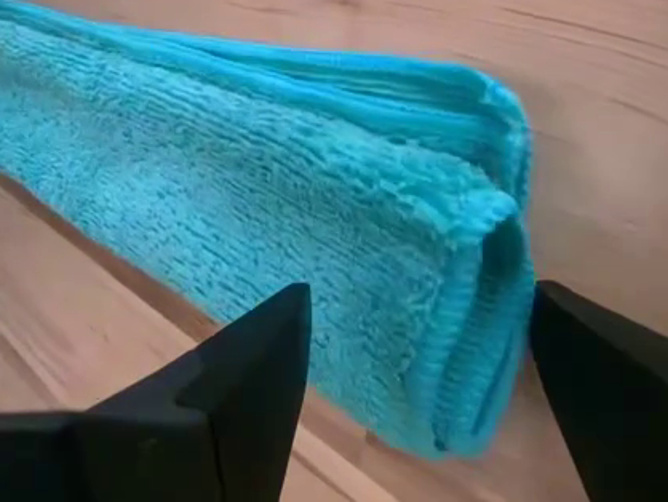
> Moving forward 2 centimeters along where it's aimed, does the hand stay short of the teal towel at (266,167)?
yes
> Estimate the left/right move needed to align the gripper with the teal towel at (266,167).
0.040 meters to the left
